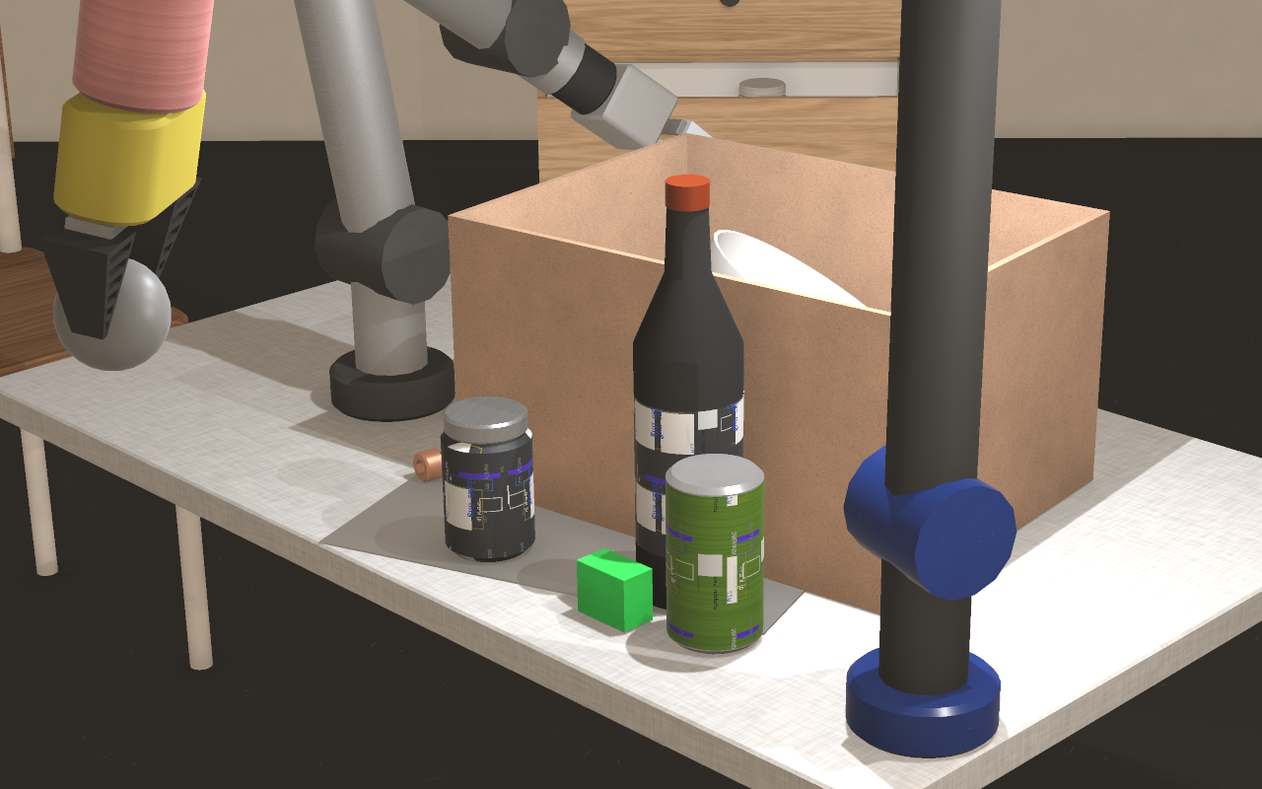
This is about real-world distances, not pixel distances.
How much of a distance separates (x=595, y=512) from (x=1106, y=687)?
0.424 metres

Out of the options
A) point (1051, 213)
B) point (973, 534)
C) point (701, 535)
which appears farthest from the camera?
point (1051, 213)

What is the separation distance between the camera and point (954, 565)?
4.594ft

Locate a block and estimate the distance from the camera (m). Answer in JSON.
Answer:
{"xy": [614, 590], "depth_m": 1.598}

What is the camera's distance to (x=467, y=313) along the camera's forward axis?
1.791 metres

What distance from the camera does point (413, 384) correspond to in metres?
1.969

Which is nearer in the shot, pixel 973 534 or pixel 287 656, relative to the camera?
pixel 973 534

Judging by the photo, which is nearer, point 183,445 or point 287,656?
point 183,445

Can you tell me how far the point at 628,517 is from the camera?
1.748 metres

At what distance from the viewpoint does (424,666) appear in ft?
9.567

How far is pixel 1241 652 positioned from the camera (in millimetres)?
2921

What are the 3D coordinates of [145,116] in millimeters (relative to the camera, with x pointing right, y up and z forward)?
(-224, 128, 1079)

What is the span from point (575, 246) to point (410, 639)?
1.372 metres

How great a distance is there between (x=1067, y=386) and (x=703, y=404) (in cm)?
33.9

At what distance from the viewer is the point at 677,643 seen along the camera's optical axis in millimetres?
1578

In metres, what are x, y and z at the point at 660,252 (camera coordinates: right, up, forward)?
(0.025, 0.121, 1.990)

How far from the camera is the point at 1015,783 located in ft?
8.637

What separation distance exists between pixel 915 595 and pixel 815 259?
567mm

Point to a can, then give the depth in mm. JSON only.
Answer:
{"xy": [715, 552], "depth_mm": 1540}
